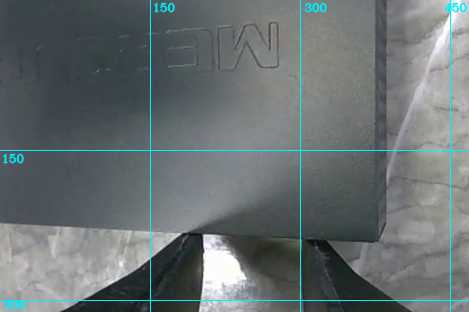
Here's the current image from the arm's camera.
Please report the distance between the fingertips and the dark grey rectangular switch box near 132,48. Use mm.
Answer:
approx. 66 mm
